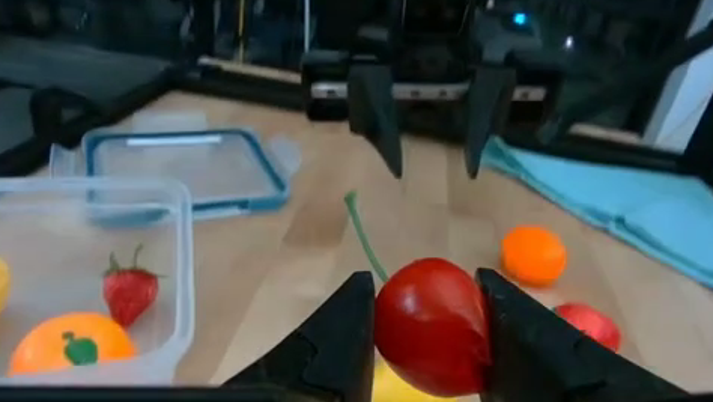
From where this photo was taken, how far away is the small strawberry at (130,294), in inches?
The camera is 11.8 inches from the small strawberry at (130,294).
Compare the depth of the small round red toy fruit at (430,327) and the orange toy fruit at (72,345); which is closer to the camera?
The nearer one is the small round red toy fruit.
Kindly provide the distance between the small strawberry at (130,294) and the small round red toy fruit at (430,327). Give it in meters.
Estimated: 0.262 meters.
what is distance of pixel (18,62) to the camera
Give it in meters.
Around 3.135 meters.
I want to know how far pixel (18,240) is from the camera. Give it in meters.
It's 0.365 meters away.
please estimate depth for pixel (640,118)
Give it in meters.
Maybe 3.358 meters.
